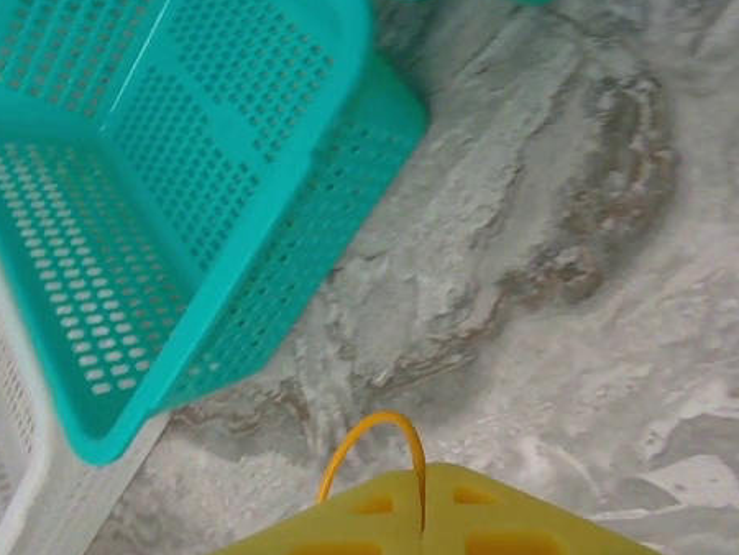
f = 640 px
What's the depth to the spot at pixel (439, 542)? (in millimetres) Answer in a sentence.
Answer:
From where the picture was taken, the spot at pixel (439, 542) is about 70 millimetres away.
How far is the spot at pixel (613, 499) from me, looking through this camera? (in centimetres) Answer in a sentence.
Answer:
From where the picture was taken, the spot at pixel (613, 499) is about 26.2 centimetres away.
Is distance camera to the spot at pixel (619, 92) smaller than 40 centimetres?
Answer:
yes
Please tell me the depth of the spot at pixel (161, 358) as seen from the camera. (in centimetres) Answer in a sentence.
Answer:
From where the picture was taken, the spot at pixel (161, 358) is about 29.1 centimetres away.
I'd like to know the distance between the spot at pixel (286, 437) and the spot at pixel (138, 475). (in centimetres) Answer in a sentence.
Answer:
The estimated distance from the spot at pixel (138, 475) to the spot at pixel (286, 437) is 15.3 centimetres.
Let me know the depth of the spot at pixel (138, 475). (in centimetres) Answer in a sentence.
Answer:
The camera sees the spot at pixel (138, 475) at a depth of 47.4 centimetres.
